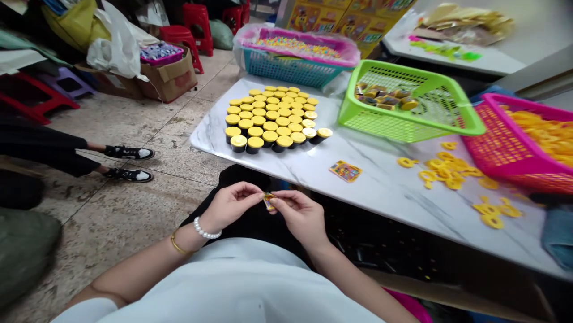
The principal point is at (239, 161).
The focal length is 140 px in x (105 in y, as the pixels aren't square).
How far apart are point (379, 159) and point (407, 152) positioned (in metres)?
0.105

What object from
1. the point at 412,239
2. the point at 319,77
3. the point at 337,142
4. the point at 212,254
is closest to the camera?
the point at 212,254

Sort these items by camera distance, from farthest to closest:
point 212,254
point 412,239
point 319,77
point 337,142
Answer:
1. point 412,239
2. point 319,77
3. point 337,142
4. point 212,254

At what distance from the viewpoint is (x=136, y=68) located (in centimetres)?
92.0

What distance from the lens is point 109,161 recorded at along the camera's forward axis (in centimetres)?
102.5

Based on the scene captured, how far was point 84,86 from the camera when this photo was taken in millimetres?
1208

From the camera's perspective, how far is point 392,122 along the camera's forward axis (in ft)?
1.014

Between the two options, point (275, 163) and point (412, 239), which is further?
point (412, 239)

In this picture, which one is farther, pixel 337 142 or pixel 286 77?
pixel 286 77

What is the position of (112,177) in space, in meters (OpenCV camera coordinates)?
(-0.779, 0.131, 0.858)

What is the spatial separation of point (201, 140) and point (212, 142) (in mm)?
26

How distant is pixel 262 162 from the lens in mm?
298

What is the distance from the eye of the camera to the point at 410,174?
319mm

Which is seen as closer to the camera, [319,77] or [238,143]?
[238,143]

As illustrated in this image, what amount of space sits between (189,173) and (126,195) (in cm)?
43.3

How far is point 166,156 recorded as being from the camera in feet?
3.568

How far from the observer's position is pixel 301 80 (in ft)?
1.501

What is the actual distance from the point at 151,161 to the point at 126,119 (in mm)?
627

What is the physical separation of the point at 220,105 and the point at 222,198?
31.7cm

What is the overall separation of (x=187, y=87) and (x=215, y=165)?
1178 millimetres

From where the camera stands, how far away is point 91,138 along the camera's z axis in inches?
42.00

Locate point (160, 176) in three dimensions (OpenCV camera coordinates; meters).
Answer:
(-0.560, 0.142, 1.001)

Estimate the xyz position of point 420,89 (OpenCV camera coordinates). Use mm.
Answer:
(566, -294, 435)
